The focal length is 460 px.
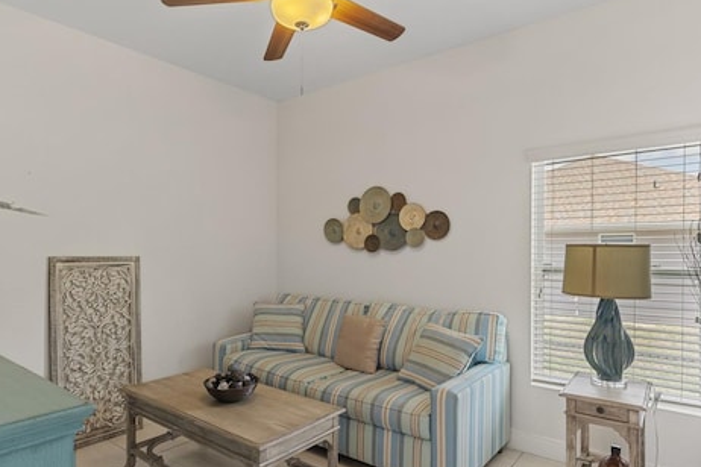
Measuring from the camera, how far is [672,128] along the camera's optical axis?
2.75 meters

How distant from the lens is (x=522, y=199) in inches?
127

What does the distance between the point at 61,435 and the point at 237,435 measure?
4.28 feet

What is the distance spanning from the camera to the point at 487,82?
11.1ft

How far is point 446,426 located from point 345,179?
7.61ft

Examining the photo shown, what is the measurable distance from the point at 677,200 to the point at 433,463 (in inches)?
78.6

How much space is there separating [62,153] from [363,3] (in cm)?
220

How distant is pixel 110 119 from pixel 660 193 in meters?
3.60

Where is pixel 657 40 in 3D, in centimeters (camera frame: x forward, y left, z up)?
(282, -173, 109)

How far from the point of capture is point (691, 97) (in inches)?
107

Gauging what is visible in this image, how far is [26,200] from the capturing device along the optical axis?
9.28 ft

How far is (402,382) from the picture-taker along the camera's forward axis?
2.97 metres

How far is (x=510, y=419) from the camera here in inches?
127

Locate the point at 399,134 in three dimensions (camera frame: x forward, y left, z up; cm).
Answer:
(382, -38, 80)

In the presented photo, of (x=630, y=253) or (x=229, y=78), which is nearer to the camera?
(x=630, y=253)

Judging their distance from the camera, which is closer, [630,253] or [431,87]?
[630,253]

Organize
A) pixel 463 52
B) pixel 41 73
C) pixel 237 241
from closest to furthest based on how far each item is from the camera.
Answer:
pixel 41 73, pixel 463 52, pixel 237 241

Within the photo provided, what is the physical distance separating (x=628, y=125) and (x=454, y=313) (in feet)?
5.13

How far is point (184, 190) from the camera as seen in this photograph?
3.78m

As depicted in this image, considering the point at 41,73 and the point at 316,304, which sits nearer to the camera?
the point at 41,73

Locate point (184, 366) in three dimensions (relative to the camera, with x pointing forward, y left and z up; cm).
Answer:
(370, 138, -110)

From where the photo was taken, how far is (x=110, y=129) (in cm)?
328

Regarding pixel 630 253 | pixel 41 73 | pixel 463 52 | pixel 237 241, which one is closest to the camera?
pixel 630 253
